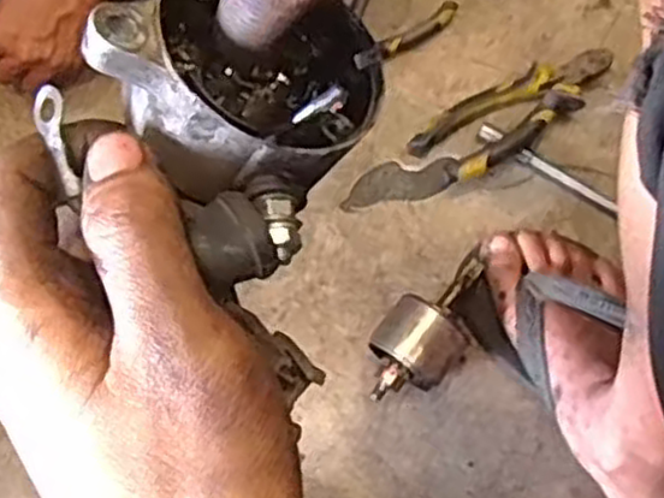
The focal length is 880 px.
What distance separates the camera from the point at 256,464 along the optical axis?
18.5 centimetres

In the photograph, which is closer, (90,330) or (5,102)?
(90,330)

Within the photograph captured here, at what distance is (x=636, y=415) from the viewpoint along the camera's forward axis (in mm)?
584

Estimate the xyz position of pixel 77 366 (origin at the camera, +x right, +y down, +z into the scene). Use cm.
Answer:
(-5.4, 2.5, 18.4)

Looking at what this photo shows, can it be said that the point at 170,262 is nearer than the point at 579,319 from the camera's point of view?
Yes

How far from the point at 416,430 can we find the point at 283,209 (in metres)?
0.53

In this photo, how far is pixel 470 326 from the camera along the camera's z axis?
0.72 meters

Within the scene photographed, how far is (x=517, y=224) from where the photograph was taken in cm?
75.3

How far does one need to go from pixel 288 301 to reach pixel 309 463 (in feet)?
0.43

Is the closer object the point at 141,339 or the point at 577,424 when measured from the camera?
the point at 141,339

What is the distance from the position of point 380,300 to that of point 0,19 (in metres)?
0.38

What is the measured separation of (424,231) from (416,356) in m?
0.13

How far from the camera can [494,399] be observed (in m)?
0.72

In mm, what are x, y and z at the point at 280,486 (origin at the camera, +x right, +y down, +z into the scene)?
(-11, 51, 190)

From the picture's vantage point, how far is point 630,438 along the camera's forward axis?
1.955ft

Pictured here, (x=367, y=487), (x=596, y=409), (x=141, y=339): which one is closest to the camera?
(x=141, y=339)

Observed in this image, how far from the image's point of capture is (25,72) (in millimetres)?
701

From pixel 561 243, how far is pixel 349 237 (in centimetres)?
16.6

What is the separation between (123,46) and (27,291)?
2.34 inches

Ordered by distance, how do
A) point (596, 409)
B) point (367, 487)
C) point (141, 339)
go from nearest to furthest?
point (141, 339) < point (596, 409) < point (367, 487)

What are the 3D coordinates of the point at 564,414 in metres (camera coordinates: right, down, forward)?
(0.164, 0.118, 0.655)

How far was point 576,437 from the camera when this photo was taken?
647 millimetres

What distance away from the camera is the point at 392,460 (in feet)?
2.31
